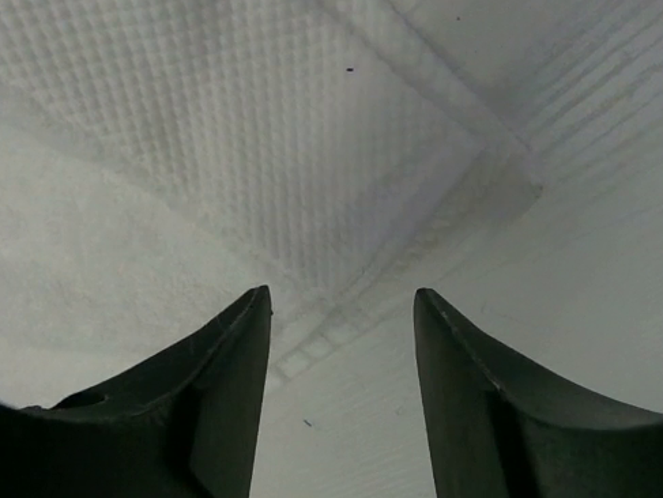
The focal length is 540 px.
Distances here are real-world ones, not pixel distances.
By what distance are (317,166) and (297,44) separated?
3.9cm

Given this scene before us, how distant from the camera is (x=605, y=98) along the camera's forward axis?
14.9 centimetres

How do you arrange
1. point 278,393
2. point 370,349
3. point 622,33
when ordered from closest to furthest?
point 622,33 < point 370,349 < point 278,393

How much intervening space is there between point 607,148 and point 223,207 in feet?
0.421

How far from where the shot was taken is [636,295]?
0.174 metres

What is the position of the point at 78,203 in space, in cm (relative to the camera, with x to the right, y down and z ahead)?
(-9.9, -1.8, 21.0)

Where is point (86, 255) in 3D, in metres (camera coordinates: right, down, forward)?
(-0.101, 0.002, 0.222)

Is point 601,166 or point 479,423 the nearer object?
point 479,423

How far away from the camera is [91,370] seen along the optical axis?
0.255 m

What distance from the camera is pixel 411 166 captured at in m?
0.172

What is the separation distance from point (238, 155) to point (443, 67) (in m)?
0.074

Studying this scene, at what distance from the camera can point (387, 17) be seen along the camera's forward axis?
152mm

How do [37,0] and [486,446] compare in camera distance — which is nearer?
[486,446]

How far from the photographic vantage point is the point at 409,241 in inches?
7.25

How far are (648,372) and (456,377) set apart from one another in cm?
12.9

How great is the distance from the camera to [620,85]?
0.146 meters

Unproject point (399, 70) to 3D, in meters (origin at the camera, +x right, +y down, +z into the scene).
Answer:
(0.020, -0.054, 0.159)

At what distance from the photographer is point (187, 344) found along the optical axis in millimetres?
103

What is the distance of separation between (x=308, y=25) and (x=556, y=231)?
0.332ft

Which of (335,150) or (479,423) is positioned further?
(335,150)

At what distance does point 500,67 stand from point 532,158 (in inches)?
1.17

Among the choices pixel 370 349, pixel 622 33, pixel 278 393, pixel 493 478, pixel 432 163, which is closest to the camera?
pixel 493 478

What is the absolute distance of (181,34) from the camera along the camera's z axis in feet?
0.554
